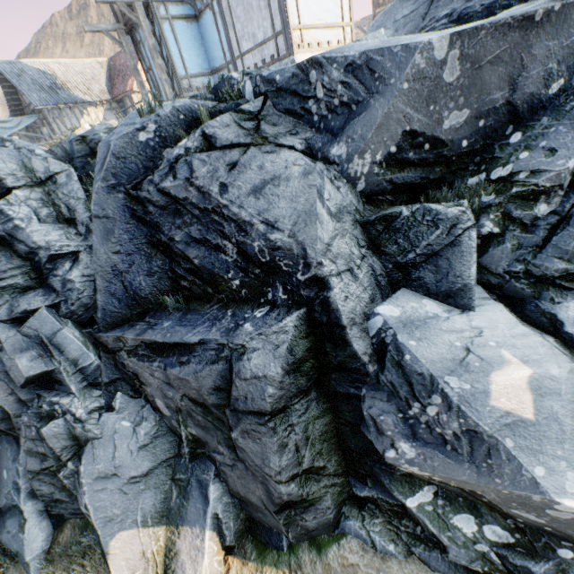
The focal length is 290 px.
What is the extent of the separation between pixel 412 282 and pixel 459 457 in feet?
8.56

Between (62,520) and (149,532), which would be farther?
(62,520)

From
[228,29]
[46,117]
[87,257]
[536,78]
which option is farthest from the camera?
[46,117]

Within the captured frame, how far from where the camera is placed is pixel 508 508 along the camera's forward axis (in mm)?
4191

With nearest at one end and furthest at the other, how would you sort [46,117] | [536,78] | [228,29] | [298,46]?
[536,78], [298,46], [228,29], [46,117]

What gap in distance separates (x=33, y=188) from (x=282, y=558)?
8978 millimetres

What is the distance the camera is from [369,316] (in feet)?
14.8

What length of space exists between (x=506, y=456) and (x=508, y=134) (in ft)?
15.5

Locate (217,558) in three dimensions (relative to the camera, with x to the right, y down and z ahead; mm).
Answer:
(-1323, 5162, 5461)

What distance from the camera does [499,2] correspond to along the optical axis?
499 cm

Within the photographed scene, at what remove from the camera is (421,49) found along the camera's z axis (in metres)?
3.84

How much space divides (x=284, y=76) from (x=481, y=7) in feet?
12.7

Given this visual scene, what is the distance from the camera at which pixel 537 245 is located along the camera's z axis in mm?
4902

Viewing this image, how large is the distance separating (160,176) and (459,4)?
641cm

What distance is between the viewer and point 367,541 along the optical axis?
218 inches

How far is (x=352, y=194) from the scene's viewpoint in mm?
4840

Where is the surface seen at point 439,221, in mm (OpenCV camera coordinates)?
(2402, -1042, 4535)

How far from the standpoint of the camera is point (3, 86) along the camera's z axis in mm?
19469

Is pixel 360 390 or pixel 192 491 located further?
pixel 192 491

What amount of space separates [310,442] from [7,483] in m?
7.25

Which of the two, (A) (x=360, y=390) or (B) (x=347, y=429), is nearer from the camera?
(A) (x=360, y=390)

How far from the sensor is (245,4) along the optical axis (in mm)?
9047

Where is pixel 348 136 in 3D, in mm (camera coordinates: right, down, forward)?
(967, -2366, 4520)
